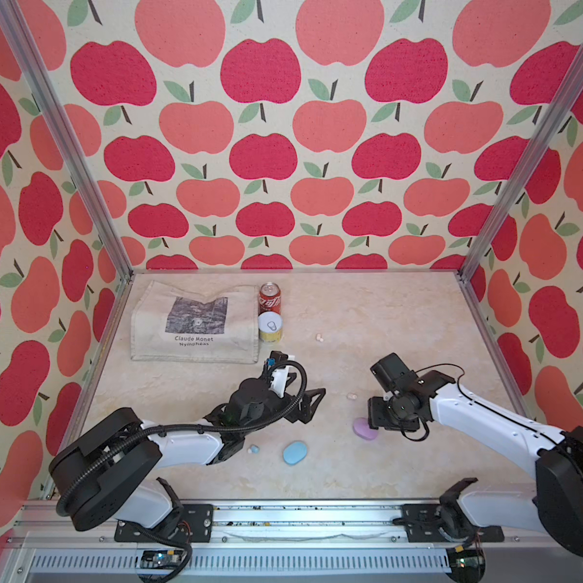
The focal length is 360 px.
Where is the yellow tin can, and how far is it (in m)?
(269, 323), 1.024 m
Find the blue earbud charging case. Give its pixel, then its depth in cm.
(295, 452), 83.6 cm
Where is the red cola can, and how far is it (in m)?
(270, 293), 1.043 m
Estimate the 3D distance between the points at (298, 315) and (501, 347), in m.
0.628
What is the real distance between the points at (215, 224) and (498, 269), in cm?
89.9
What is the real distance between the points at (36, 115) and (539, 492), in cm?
118.6
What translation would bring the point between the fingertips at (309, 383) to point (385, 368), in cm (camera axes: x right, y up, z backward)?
14.2, 5.6, 11.7
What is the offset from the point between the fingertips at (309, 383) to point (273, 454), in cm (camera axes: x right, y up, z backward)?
-8.4, -17.4, -1.8
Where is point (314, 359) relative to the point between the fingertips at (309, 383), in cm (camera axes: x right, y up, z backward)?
3.3, 2.6, -19.3
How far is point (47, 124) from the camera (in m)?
0.870
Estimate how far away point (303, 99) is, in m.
0.881
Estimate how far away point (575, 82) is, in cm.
79.2
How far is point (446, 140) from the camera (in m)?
0.940
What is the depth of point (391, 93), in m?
0.867
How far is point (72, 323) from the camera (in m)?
0.950
